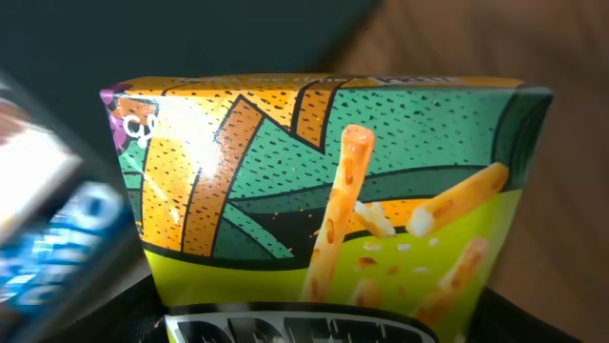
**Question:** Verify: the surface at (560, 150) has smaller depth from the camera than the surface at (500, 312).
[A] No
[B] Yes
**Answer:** [A] No

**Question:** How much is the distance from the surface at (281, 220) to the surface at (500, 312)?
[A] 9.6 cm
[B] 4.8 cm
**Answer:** [B] 4.8 cm

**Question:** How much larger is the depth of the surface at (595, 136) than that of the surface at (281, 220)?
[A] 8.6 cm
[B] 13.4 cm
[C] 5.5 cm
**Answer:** [B] 13.4 cm

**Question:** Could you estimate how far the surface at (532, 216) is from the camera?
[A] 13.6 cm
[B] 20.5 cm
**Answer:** [B] 20.5 cm

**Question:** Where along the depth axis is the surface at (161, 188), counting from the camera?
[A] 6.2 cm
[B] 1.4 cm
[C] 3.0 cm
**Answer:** [A] 6.2 cm

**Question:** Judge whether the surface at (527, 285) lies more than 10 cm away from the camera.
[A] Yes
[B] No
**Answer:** [A] Yes

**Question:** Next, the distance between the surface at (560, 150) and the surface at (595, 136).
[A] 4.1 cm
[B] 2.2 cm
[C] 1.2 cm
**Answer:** [B] 2.2 cm

